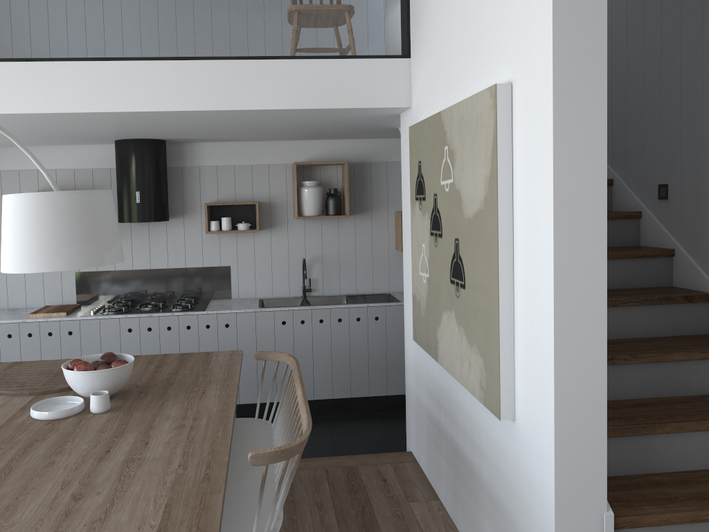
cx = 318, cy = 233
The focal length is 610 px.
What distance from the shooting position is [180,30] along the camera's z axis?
355cm

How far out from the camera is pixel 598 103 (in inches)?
74.5

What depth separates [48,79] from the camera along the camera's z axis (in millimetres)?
3426

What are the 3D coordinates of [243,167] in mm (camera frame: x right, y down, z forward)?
(-675, -578, 5428)

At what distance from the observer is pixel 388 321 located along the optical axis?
5044 mm

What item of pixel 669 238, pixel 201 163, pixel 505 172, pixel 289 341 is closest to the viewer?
pixel 505 172

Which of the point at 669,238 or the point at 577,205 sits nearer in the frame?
the point at 577,205

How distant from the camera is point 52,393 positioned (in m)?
2.88

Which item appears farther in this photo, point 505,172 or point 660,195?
point 660,195

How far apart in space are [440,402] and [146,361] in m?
1.62

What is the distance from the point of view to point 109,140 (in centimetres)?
499

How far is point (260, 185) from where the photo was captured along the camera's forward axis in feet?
17.9

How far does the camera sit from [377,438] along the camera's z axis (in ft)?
14.7

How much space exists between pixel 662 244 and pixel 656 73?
2.99 feet

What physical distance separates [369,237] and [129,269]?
216cm

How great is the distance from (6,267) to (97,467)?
2.63 feet

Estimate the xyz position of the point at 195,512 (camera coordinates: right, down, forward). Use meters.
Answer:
(-0.35, 0.79, 1.74)

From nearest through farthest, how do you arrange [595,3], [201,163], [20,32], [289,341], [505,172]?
1. [595,3]
2. [505,172]
3. [20,32]
4. [289,341]
5. [201,163]

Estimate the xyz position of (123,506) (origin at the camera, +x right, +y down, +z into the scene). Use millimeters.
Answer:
(-568, 796, 1785)

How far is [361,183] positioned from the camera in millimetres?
5534

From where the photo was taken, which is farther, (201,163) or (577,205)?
(201,163)

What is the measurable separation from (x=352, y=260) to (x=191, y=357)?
2383 millimetres

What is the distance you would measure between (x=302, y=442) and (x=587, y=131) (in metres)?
1.37
